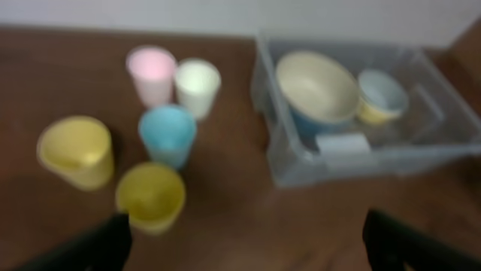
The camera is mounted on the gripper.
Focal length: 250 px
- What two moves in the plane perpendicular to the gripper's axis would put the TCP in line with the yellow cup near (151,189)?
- Left: 12.8 centimeters, then down: 14.9 centimeters.
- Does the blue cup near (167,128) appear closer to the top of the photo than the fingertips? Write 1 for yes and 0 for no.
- 1.
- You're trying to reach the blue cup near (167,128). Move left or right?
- Left.
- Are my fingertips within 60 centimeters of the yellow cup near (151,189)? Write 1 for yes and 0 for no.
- 1
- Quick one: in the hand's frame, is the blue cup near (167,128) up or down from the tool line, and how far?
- Down: 8.5 centimeters.
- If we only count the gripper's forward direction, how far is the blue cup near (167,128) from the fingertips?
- 27.6 centimeters.
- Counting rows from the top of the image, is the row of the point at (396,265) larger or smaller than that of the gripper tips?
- Larger.
